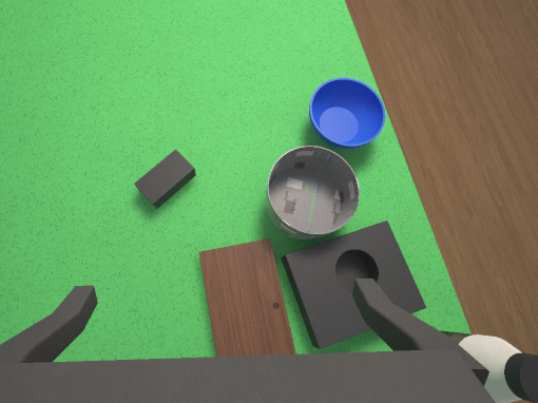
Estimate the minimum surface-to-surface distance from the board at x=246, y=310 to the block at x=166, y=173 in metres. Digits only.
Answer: 0.066
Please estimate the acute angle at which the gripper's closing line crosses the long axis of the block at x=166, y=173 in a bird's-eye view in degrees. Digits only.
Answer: 43
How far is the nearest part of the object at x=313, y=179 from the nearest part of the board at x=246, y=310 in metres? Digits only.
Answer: 0.014
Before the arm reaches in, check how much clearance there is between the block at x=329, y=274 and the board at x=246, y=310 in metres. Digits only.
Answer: 0.008
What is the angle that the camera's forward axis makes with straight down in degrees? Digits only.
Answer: 18
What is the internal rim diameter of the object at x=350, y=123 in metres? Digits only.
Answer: 0.079
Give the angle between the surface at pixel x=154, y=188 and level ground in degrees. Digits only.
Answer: 0
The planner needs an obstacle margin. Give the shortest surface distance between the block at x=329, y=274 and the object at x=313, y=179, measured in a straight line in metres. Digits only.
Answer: 0.005
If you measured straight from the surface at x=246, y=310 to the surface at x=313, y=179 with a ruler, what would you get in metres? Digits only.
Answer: 0.157
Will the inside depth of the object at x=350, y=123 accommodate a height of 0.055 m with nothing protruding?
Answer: No
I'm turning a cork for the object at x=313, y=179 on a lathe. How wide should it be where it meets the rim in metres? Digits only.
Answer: 0.088
